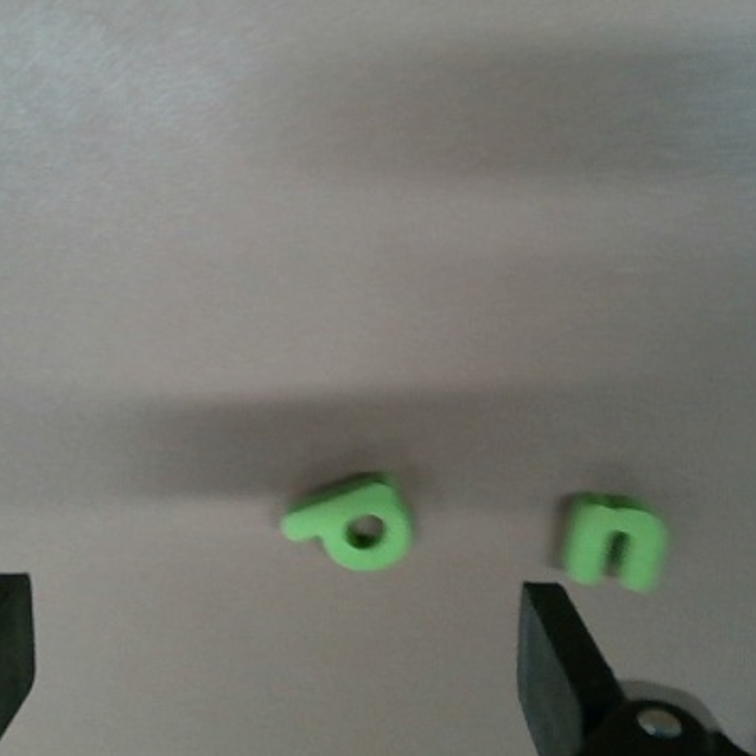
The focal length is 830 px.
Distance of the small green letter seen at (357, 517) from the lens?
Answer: I'd estimate 0.233 m.
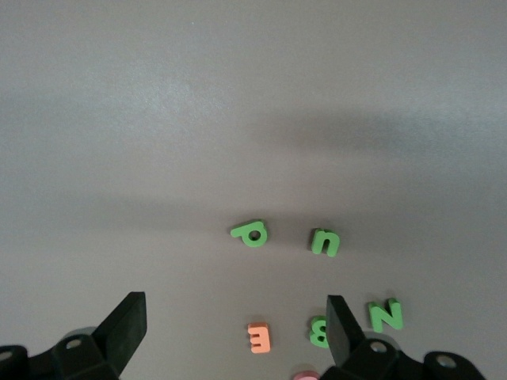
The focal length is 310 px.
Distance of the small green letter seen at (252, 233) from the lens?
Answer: I'd estimate 0.300 m.
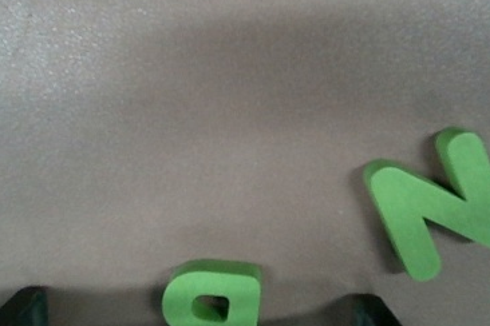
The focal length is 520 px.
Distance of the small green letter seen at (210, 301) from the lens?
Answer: I'd estimate 0.138 m.
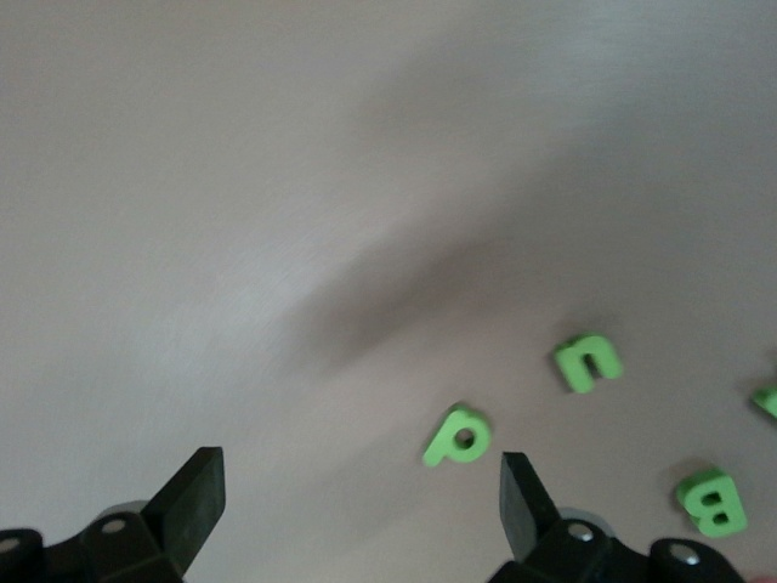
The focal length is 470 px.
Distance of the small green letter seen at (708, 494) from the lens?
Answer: I'd estimate 0.234 m.
